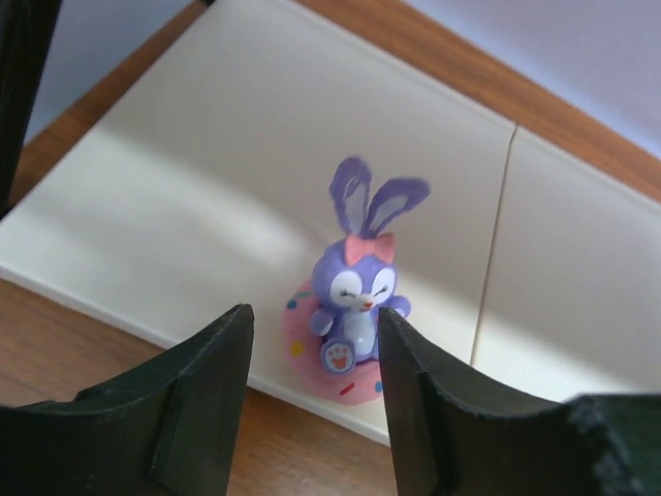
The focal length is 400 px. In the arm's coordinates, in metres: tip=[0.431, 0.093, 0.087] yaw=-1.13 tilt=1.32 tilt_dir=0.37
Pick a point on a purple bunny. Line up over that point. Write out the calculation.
Purple bunny: at (354, 274)
Where the gripper would land: (308, 325)
Error right in the picture ≈ 0.013 m
Error up in the picture ≈ 0.016 m
Picture right, in the arm's axes = (cos(yaw), sin(yaw)) = (cos(-1.13), sin(-1.13)) = (0.427, -0.904)
Picture up, in the arm's axes = (-sin(yaw), cos(yaw)) = (0.904, 0.427)
Move = error right · picture right + error up · picture up = 0.013 · (0.427, -0.904) + 0.016 · (0.904, 0.427) = (0.020, -0.005) m
Target = tip + move = (0.431, 0.093) + (0.020, -0.005) = (0.451, 0.088) m
Distance to move = √(0.020² + (-0.005)²) = 0.021 m
Lined up before the move (within 0.02 m)? 0.021 ≥ 0.02, so no
